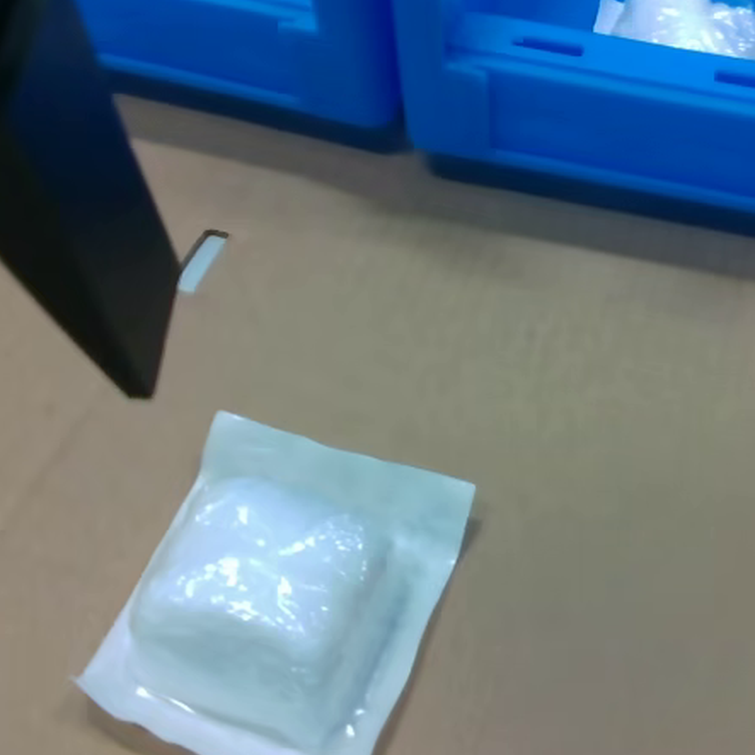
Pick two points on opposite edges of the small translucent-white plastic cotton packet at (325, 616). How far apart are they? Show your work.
Physical size ≈ 6.5 cm
Edge pixels: (159, 546), (415, 654)
Apparent size = √((415 - 159)² + (654 - 546)²) = 278 px
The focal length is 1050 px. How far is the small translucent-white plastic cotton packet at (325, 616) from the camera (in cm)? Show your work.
Distance from the camera = focal length × physical size / apparent size = 1050 × 6.5 / 278 = 24.6 cm
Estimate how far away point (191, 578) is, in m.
0.232
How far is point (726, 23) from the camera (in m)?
0.360
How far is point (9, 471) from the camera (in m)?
0.284
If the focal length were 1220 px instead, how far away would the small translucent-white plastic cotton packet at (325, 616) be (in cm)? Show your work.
Distance from the camera = focal length × physical size / apparent size = 1220 × 6.5 / 278 = 28.5 cm
